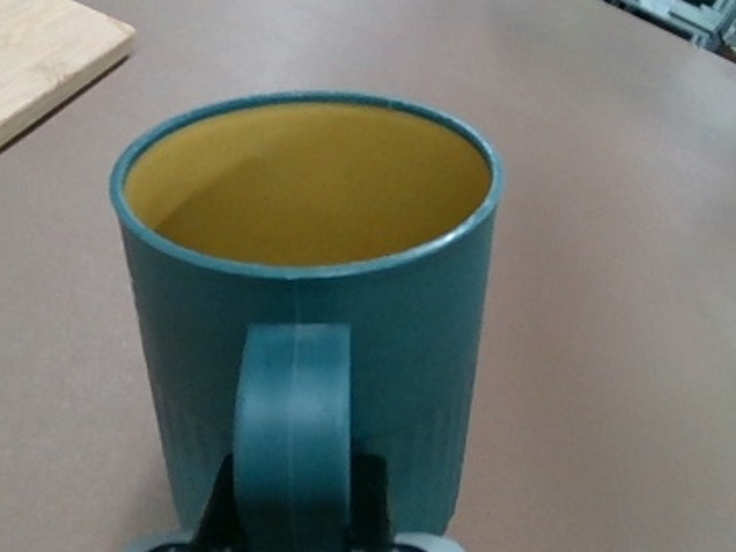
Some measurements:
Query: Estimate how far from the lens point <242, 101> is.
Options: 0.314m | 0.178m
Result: 0.178m
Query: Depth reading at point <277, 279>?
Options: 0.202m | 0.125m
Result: 0.125m
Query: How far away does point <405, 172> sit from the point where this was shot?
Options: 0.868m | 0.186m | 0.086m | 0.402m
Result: 0.186m
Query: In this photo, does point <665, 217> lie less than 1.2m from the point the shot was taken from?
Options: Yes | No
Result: Yes
